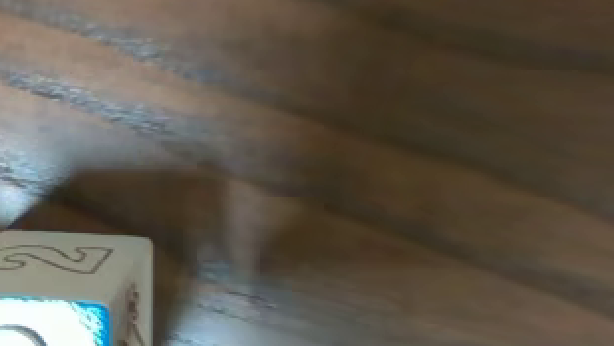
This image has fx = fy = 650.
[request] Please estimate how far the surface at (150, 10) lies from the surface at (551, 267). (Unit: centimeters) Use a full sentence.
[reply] Going straight from the surface at (150, 10) to the surface at (551, 267) covers 8.0 centimeters.
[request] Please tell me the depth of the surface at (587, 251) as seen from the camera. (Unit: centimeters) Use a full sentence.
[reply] Along the camera's viewing axis, the surface at (587, 251) is 11.6 centimeters out.
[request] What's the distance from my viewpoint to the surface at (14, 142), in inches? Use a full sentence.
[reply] The surface at (14, 142) appears at a camera distance of 4.3 inches.
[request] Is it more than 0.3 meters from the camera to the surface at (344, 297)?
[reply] no
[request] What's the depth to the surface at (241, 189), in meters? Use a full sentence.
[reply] The surface at (241, 189) appears at a camera distance of 0.112 meters.
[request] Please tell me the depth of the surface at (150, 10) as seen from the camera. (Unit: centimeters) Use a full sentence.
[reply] From where the picture was taken, the surface at (150, 10) is about 10.5 centimeters away.
